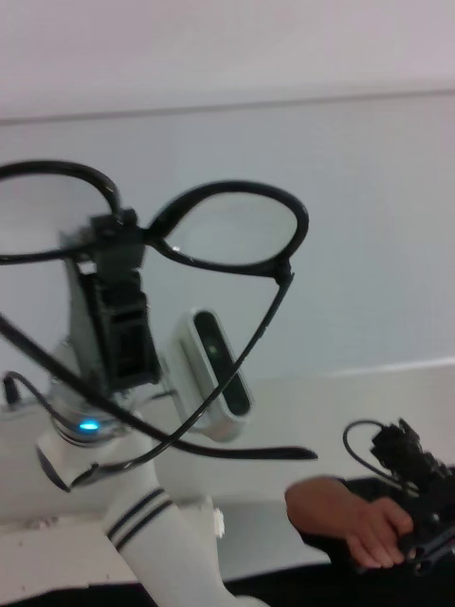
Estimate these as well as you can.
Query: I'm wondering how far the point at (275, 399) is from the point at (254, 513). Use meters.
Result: Roughly 1.04 m
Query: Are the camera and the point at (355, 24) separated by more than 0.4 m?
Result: Yes
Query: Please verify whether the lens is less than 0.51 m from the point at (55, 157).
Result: No
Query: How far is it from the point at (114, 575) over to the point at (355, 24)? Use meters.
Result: Roughly 1.68 m
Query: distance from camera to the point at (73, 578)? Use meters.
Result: Roughly 1.78 m
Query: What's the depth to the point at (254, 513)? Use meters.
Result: Roughly 2.57 m
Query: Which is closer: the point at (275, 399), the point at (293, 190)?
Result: The point at (293, 190)
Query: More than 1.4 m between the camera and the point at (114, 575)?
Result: Yes
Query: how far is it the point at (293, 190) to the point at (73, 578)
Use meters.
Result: Roughly 1.49 m
